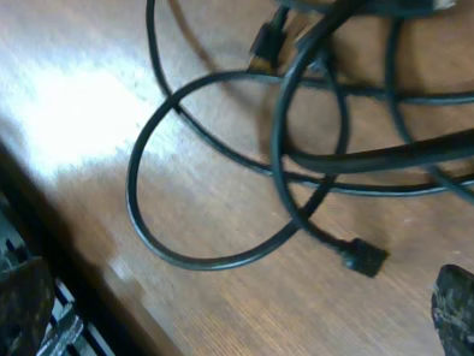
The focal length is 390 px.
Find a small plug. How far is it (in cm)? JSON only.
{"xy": [363, 257], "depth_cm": 18.4}
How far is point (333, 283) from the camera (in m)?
0.21
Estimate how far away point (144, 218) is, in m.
0.27
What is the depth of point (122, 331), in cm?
27.4
